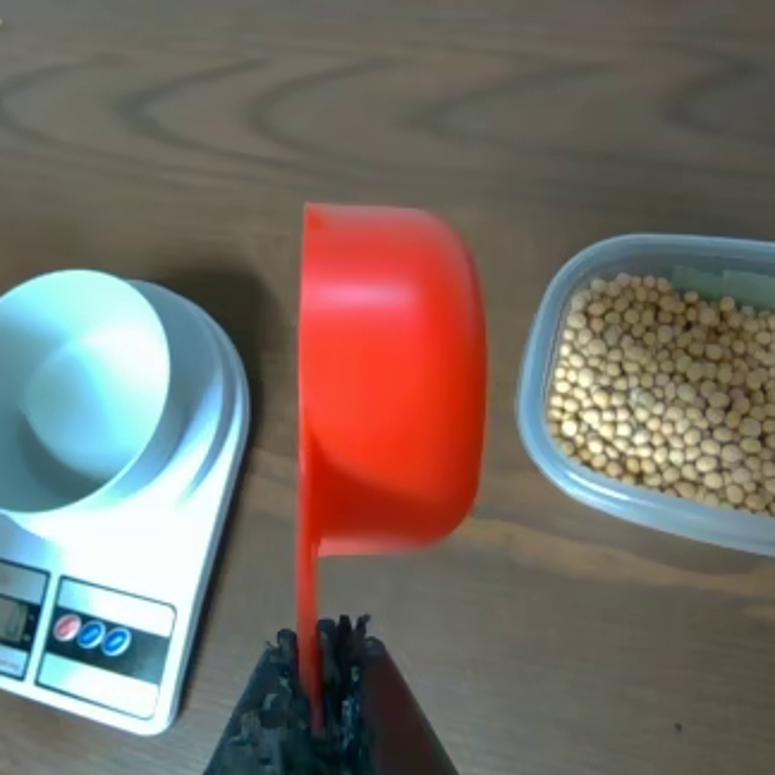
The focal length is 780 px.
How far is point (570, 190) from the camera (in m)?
0.411
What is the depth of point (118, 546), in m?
0.387
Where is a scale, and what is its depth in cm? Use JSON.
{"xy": [60, 608], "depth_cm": 38.9}
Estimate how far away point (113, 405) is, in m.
0.395
